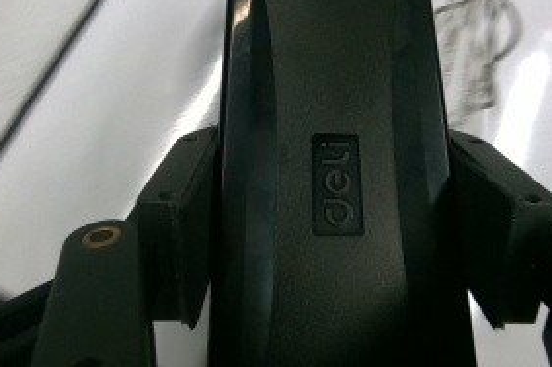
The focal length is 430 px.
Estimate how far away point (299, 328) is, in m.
0.070
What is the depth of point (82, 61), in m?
0.130
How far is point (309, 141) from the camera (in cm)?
8.0
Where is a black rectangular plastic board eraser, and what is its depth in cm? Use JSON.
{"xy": [338, 284], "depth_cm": 7.2}
